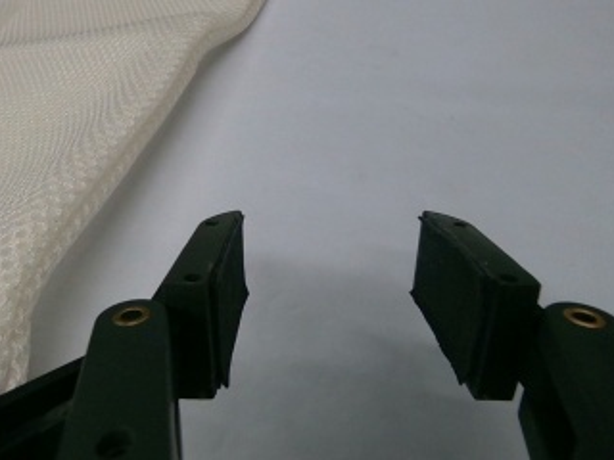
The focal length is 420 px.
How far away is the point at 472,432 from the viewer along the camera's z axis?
0.354 ft

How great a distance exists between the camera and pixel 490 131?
0.575 ft

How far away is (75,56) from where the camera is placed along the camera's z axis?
0.736 feet

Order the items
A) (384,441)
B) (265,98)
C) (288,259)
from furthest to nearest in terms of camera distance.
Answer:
(265,98)
(288,259)
(384,441)

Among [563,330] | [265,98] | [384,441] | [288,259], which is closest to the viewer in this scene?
[563,330]

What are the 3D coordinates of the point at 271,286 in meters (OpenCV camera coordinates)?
(-0.012, 0.019, 0.138)

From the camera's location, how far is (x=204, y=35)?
0.722ft

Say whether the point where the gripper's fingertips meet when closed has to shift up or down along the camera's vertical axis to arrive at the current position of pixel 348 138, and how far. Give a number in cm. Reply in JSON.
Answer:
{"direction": "up", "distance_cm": 4.5}

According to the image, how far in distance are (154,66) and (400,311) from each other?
168 millimetres

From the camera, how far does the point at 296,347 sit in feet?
0.407

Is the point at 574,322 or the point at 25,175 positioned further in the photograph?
the point at 25,175

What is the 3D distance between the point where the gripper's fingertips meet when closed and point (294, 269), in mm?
31

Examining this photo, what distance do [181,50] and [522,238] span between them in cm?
17.9

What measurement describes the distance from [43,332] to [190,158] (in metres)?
0.087

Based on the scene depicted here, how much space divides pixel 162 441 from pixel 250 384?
75 millimetres

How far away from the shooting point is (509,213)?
0.489 ft

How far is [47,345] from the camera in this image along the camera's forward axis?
119 millimetres

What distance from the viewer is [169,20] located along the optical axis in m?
0.233

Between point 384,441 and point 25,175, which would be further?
point 25,175

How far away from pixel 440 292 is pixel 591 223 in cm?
9.0

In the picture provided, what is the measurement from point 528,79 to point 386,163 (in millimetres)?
87

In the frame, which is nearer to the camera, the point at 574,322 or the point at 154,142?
the point at 574,322

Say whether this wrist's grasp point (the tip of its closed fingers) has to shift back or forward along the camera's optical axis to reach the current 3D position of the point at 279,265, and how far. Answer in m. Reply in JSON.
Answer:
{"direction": "forward", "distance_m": 0.030}

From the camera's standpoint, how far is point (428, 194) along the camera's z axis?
157 millimetres

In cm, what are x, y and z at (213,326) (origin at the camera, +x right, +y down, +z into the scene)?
(-1.6, 1.7, 7.3)

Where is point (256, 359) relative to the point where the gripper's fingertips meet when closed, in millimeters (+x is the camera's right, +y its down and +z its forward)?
(-21, 32, 10)

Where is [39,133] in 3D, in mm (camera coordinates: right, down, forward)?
(-127, -46, 194)
